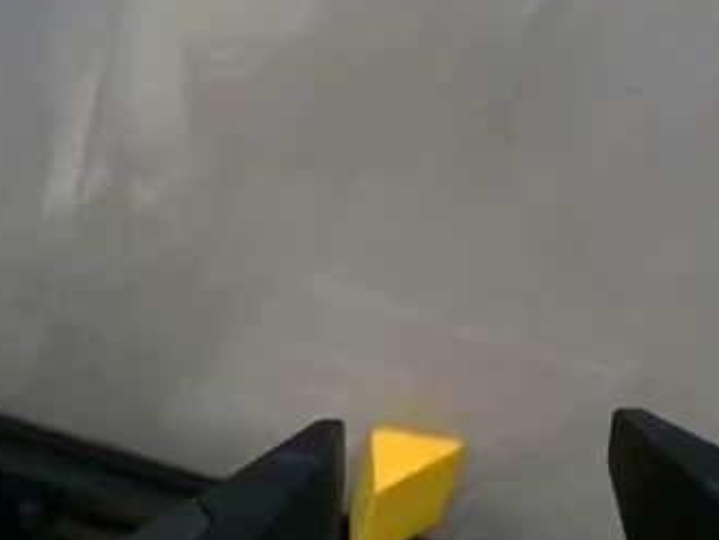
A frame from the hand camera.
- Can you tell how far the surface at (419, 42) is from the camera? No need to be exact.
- Around 16 cm.
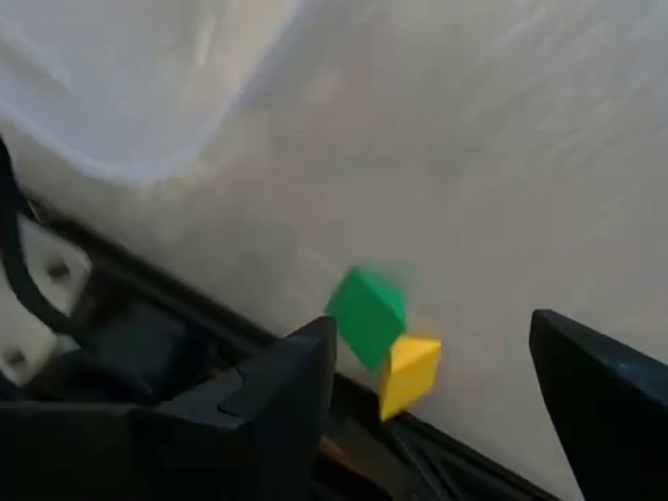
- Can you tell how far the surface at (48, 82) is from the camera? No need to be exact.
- Around 19 cm.
